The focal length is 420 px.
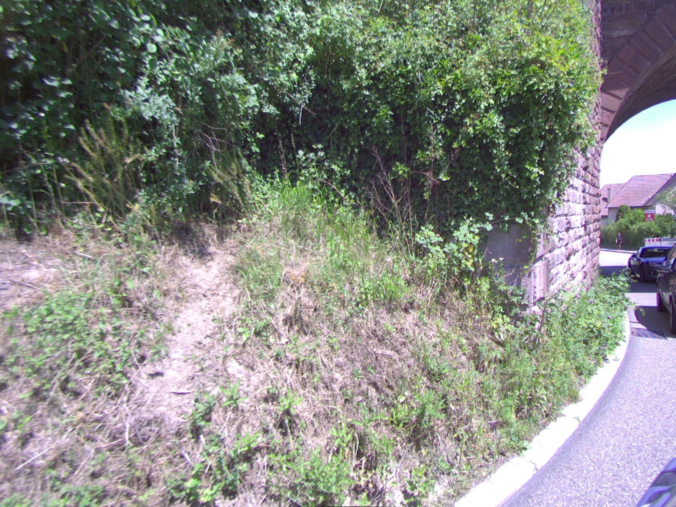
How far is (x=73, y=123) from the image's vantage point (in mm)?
2879

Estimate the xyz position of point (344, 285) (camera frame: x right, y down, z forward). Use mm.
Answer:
(50, 231, 3180)

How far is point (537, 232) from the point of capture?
392 cm

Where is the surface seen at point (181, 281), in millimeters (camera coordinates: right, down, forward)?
(-983, 167, 2672)

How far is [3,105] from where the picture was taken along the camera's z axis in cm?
293

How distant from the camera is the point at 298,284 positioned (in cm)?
297

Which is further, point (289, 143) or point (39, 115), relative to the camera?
point (289, 143)

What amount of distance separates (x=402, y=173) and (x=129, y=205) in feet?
7.70

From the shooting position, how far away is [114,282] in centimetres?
256

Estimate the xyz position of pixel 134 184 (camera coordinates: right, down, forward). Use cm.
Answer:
(-158, -51, 330)

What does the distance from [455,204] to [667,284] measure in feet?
22.2

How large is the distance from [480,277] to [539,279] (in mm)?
571

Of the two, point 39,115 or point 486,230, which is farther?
point 486,230

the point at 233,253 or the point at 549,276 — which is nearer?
the point at 233,253

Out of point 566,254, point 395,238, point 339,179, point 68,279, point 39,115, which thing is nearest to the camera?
point 68,279

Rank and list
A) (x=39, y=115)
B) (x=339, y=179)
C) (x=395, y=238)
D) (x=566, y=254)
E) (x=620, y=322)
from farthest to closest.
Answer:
(x=620, y=322), (x=566, y=254), (x=339, y=179), (x=395, y=238), (x=39, y=115)

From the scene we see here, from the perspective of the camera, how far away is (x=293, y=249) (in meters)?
3.36

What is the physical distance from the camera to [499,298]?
3.92 m

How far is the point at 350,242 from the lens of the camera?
369cm

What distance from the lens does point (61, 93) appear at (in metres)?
2.55

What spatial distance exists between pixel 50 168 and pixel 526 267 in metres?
3.78

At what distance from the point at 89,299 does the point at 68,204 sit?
1.10 metres

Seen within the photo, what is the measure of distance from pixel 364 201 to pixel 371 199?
0.51ft
